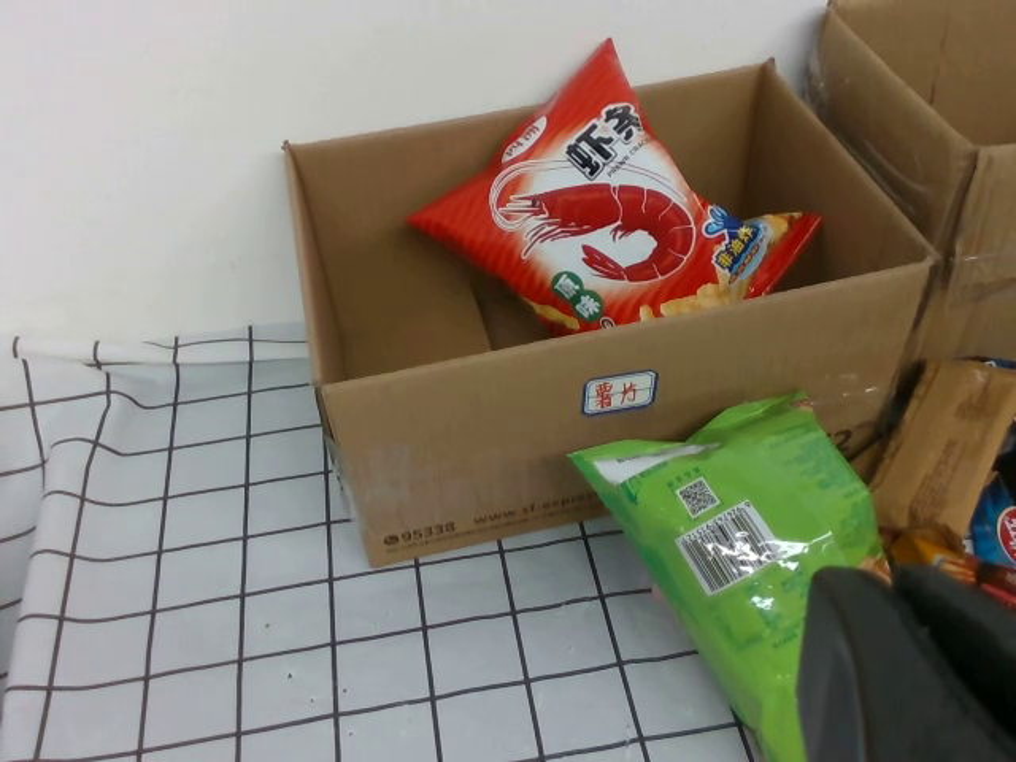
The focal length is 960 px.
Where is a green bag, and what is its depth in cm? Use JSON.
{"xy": [731, 542], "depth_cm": 42.5}
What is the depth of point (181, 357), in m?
0.659
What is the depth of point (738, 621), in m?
0.423
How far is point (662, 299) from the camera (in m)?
0.547
